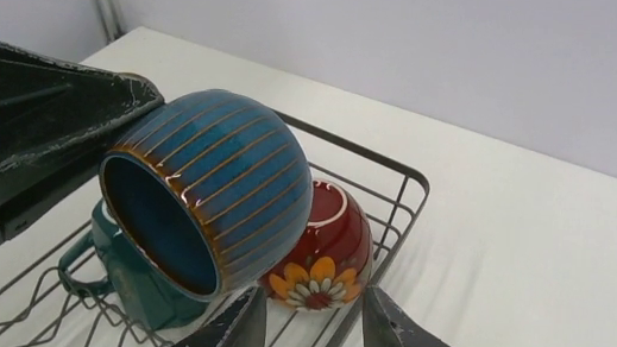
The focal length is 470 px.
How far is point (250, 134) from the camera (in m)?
0.18
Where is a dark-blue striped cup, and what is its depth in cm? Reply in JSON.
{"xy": [207, 181], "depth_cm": 16.5}
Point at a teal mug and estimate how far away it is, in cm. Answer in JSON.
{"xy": [153, 303], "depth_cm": 36.1}
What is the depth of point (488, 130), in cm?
61.4
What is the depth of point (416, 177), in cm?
39.9
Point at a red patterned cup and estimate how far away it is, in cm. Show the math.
Pixel: (322, 273)
Opposite edges: (298, 309), (356, 202)
Apparent size = √((356 - 298)² + (309 - 202)²) = 122 px
Physical size ≈ 10.3 cm
Depth = focal length × physical size / apparent size = 470 × 10.3 / 122 = 39.7 cm
